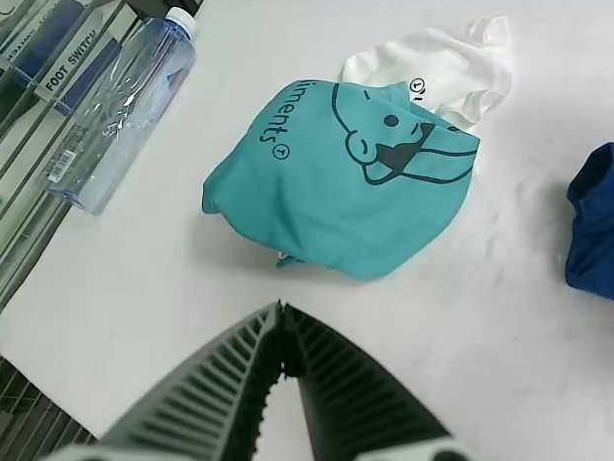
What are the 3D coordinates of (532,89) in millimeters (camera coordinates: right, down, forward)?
(167, -104, 332)

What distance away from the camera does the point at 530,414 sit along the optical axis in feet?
0.815

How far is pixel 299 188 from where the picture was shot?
0.305 metres

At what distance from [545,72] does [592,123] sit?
5.6 cm

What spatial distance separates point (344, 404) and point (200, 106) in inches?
16.87

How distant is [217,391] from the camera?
0.092 meters

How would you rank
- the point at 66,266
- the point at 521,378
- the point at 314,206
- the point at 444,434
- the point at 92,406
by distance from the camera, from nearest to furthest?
the point at 444,434, the point at 521,378, the point at 314,206, the point at 92,406, the point at 66,266

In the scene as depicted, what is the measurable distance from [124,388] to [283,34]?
0.366m

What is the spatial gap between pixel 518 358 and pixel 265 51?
0.370m

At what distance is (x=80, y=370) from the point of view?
0.382 m

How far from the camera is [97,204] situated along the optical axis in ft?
1.486

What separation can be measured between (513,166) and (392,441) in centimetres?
27.7

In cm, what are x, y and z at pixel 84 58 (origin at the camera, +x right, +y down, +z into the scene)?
(-26.5, -20.4, 53.7)

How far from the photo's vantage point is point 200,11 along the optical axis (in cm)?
54.1

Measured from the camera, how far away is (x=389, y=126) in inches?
12.54

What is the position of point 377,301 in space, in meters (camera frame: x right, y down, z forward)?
(0.049, 0.049, 0.309)

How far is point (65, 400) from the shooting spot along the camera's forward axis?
0.374 metres

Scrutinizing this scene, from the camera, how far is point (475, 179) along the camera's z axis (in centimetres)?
31.8

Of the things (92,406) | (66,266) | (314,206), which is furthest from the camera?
(66,266)

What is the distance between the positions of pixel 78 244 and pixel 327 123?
29.1cm

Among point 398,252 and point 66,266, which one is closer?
point 398,252

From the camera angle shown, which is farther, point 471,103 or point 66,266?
point 66,266

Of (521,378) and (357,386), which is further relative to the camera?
(521,378)
